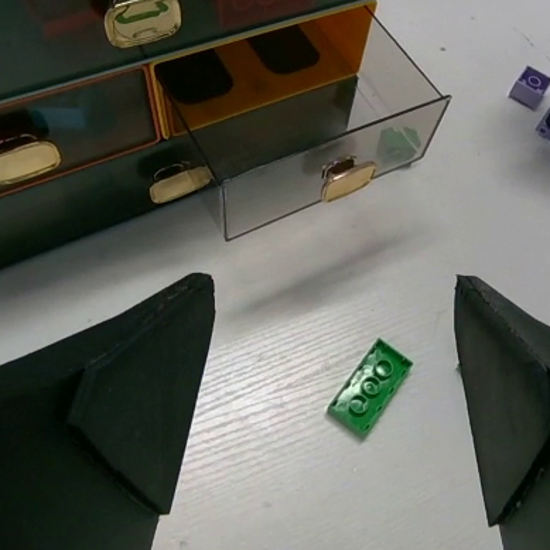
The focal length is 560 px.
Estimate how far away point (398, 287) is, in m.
0.45
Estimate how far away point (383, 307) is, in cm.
43.7
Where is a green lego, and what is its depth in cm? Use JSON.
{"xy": [382, 371], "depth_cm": 40.4}
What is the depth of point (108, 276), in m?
0.41
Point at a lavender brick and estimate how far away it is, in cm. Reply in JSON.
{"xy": [533, 84], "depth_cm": 57.4}
